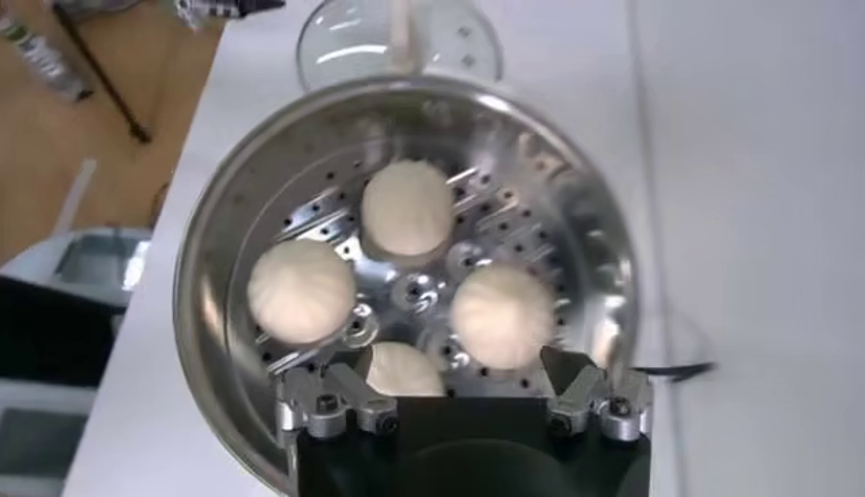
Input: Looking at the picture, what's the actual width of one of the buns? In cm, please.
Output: 7.1 cm.
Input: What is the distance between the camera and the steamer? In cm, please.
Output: 29.4 cm.
